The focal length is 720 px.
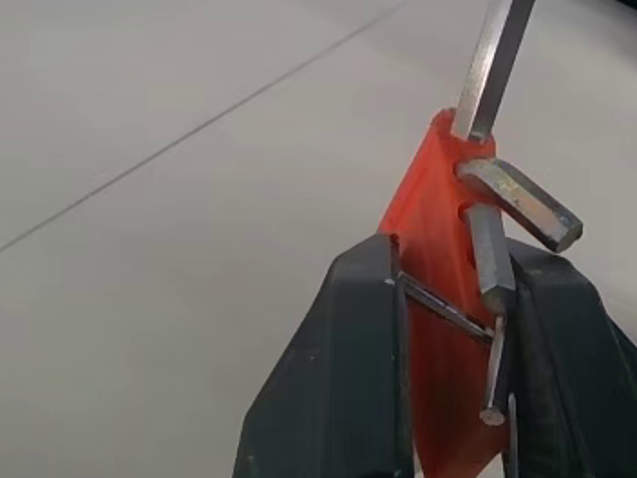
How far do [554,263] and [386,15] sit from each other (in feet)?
1.439

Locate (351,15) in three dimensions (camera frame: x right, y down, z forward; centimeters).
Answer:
(2.3, -15.1, 47.5)

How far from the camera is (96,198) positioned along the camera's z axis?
296mm

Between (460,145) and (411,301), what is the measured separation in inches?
0.82

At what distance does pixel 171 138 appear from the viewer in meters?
0.336

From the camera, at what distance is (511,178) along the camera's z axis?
0.084m

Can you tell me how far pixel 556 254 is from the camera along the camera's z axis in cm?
8.2

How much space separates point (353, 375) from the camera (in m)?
0.066

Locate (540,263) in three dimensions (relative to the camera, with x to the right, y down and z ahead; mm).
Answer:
(25, 3, 80)

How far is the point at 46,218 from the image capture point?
0.282m

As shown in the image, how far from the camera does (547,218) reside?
0.263 ft

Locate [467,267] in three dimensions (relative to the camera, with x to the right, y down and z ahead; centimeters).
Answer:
(1.8, 0.3, 8.3)

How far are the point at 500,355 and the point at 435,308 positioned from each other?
12mm

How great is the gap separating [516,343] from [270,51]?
1.195ft

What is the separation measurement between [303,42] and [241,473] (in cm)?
39.3

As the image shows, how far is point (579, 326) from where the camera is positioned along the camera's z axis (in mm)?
70

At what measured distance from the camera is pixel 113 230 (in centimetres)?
28.5
